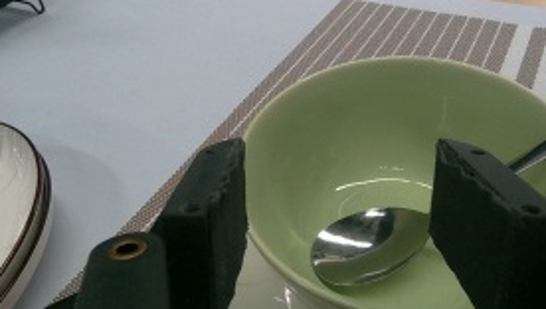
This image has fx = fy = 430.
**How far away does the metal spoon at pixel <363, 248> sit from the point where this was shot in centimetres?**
16.9 centimeters.

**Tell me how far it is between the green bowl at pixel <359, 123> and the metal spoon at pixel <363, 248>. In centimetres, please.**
6.0 centimeters.

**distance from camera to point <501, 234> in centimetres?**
7.1 centimeters.

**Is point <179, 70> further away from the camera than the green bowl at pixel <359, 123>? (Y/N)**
Y.

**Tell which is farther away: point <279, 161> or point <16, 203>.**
Point <16, 203>.

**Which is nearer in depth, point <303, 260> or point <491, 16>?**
Point <303, 260>.

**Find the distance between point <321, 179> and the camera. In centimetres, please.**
20.0 centimeters.

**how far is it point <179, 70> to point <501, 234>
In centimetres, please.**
30.9 centimeters.

